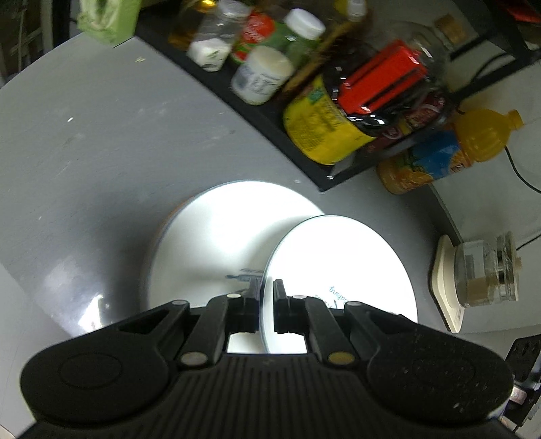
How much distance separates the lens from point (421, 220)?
18.62 inches

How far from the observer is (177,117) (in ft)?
0.804

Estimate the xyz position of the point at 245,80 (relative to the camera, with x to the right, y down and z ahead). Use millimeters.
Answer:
(-25, -167, 256)

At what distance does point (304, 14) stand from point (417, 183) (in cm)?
31.9

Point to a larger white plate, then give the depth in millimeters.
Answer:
[220,243], 183 millimeters

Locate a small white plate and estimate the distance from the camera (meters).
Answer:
[342,270], 0.199 meters

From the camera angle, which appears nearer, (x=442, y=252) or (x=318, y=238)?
(x=318, y=238)

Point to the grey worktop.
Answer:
[85,152]

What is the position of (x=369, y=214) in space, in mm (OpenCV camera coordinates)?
(160, -16, 371)

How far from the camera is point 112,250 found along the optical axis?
0.608 feet

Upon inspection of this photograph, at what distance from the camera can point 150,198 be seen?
0.213m

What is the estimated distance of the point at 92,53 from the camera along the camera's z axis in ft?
0.656

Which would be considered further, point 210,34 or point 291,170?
point 291,170

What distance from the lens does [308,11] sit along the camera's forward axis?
0.200 metres

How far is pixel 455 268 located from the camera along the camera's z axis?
0.409 m

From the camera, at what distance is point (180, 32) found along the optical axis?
9.24 inches

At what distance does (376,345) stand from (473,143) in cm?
36.8

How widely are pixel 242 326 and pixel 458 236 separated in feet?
2.016

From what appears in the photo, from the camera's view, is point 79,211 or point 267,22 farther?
point 267,22

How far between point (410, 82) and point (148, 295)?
28.6cm

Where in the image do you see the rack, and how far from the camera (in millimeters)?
(225, 97), 274 millimeters
